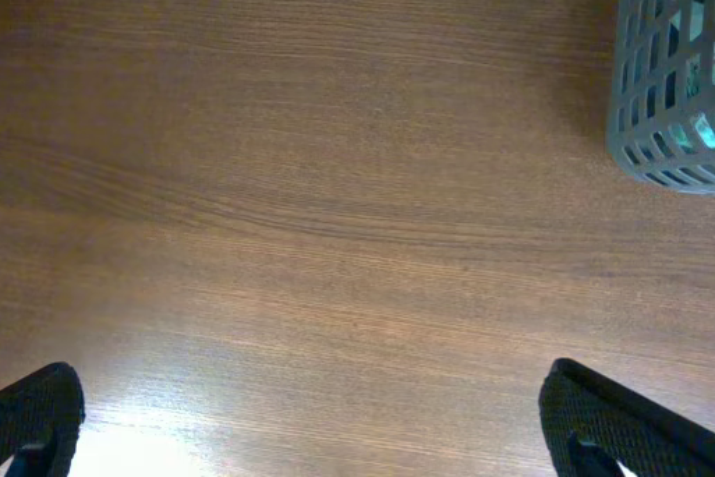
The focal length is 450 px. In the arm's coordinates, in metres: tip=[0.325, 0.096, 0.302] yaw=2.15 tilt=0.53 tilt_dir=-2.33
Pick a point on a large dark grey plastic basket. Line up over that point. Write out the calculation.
Large dark grey plastic basket: at (679, 149)
Going straight down, the gripper lands at: (369, 285)
Error right in the picture ≈ 0.188 m
Error up in the picture ≈ 0.091 m
Picture right, in the arm's axes = (cos(yaw), sin(yaw)) = (cos(2.15), sin(2.15)) = (-0.547, 0.837)
Picture up, in the arm's axes = (-sin(yaw), cos(yaw)) = (-0.837, -0.547)
Move = error right × picture right + error up × picture up = 0.188 × (-0.547, 0.837) + 0.091 × (-0.837, -0.547) = (-0.179, 0.108) m
Target = tip + move = (0.325, 0.096) + (-0.179, 0.108) = (0.146, 0.204) m
Distance to move = √((-0.179)² + 0.108²) = 0.209 m
Lined up to begin with (within 0.02 m)? 0.209 ≥ 0.02, so no
